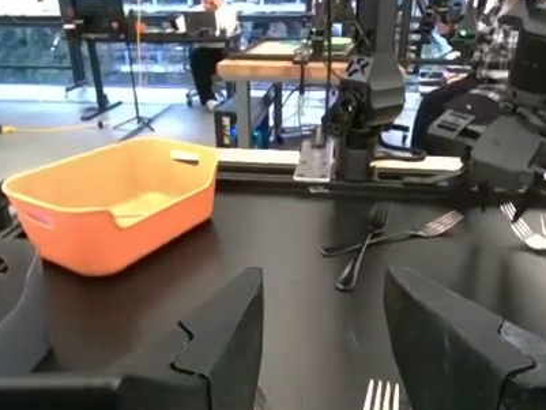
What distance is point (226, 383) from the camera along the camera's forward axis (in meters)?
0.066

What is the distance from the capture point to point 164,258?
1.494 feet

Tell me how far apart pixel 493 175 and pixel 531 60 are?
3.91 inches

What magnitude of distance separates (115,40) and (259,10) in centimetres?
122.3

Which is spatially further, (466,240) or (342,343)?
(466,240)

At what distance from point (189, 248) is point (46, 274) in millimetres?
140

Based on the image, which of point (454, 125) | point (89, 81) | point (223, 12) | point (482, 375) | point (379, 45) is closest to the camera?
point (482, 375)

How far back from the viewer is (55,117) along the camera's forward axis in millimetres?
3965

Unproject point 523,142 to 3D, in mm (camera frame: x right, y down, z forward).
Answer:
(215, -54, 372)

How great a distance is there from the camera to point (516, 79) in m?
0.382

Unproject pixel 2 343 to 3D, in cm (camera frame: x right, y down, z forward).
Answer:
(-17.0, 8.7, 27.8)

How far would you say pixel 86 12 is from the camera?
362.4 cm

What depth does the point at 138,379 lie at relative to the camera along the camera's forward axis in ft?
0.122

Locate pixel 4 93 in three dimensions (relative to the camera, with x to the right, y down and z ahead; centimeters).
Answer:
(-270.5, -112.6, 449.0)

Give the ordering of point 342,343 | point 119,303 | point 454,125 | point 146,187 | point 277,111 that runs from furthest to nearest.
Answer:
point 277,111 → point 146,187 → point 454,125 → point 119,303 → point 342,343

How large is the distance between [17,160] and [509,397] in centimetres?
360.5

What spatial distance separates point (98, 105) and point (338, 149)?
4.158 meters

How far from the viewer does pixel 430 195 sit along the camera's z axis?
0.579 meters

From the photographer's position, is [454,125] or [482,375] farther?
[454,125]

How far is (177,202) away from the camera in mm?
459

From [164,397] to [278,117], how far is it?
2749 mm

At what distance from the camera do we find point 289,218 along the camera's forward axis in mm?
533
